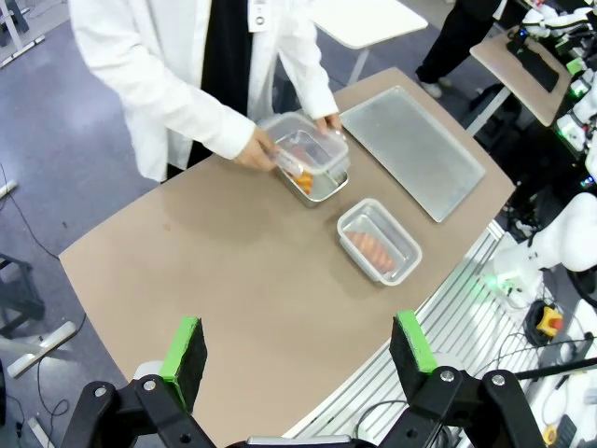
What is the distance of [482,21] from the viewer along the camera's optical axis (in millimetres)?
1631

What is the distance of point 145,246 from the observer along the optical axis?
680 millimetres

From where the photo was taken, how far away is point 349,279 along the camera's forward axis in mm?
738

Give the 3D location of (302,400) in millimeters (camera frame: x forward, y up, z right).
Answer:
(616, -342, 9)

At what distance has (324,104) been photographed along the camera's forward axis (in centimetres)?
74.3

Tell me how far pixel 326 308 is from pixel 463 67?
3052 mm

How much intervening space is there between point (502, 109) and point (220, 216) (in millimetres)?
2366

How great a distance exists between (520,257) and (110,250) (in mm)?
1104

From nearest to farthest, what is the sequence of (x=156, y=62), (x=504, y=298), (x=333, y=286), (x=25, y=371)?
(x=156, y=62)
(x=333, y=286)
(x=504, y=298)
(x=25, y=371)

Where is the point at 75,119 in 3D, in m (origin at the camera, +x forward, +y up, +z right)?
(1.761, 0.706, -1.431)

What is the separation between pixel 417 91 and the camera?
105.7cm

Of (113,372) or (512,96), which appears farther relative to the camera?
(512,96)

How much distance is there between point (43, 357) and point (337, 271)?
1.493 metres

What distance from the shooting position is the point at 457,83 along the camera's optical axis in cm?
258.4

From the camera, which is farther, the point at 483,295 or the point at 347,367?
the point at 483,295

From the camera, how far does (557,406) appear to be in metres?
0.755

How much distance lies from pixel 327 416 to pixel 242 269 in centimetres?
41.7

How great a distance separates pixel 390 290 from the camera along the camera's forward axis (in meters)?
0.745

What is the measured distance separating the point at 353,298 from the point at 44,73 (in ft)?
8.973

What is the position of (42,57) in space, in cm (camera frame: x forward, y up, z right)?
(194.2, 141.1, -210.3)

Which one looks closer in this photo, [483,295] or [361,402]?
[361,402]

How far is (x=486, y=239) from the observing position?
1027mm

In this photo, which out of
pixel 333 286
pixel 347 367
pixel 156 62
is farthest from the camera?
pixel 333 286
